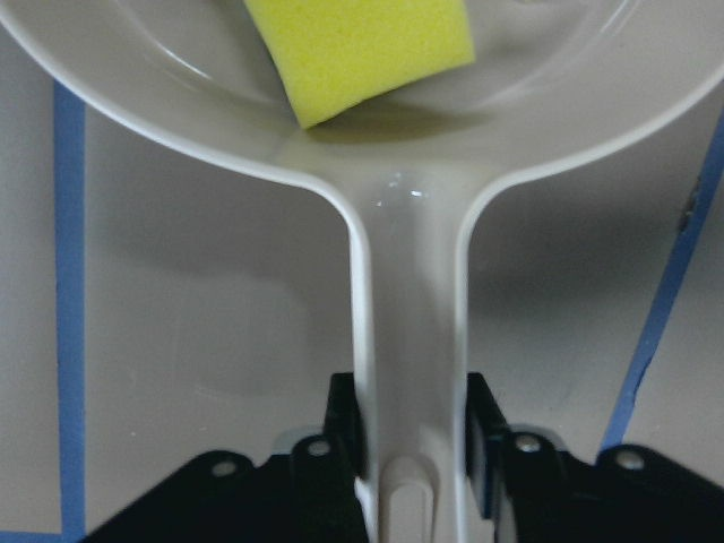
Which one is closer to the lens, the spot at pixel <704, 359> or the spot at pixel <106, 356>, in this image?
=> the spot at pixel <106, 356>
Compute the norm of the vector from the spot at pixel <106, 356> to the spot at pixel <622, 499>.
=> approximately 18.7 cm
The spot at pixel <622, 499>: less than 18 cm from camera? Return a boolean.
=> true
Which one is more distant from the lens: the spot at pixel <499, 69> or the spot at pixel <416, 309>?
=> the spot at pixel <499, 69>
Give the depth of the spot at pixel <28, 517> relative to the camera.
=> approximately 22.7 cm
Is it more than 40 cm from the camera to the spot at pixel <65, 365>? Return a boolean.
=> false
